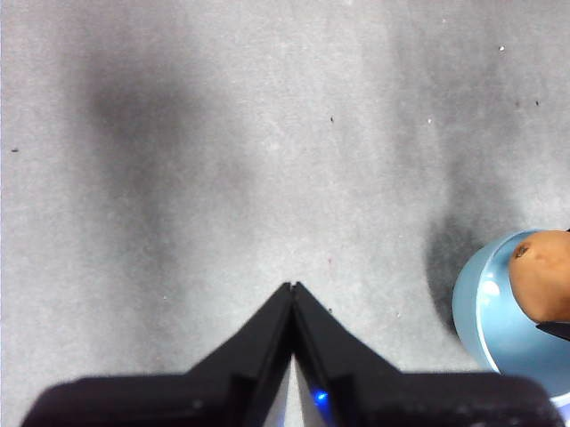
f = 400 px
sideways + vertical offset from gripper axis to the bowl located at (490, 315)
Give it in mm. Tell me briefly.
Shift it 164 mm right and 126 mm down.
Where is the potato located at (543, 277) left-right relative to the gripper fingers, and how far in mm? Tell me briefly.
160 mm right to line up with the potato located at (543, 277).
